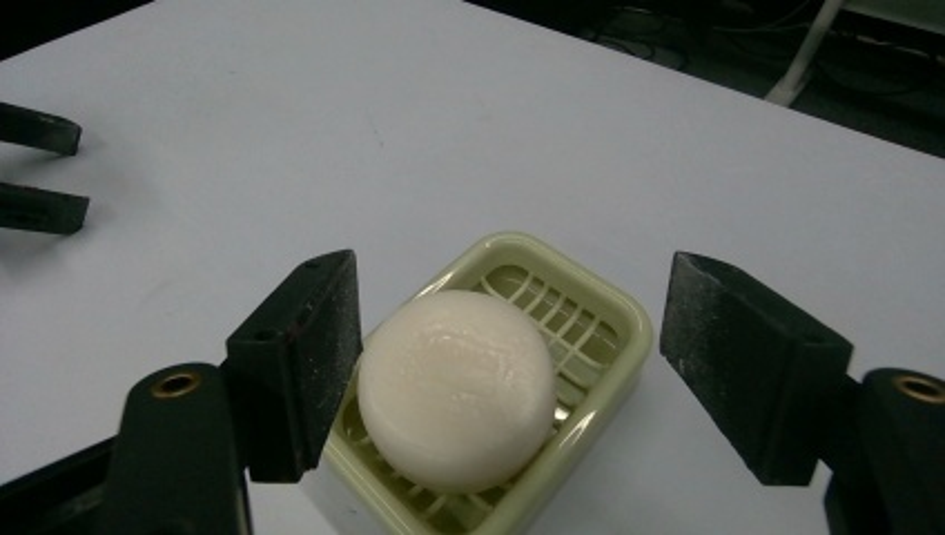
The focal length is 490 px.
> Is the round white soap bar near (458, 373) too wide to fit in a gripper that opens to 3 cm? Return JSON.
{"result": true}
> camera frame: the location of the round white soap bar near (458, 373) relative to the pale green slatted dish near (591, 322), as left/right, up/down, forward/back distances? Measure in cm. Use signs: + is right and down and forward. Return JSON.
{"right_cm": -5.5, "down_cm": 1.1, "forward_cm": -5.1}
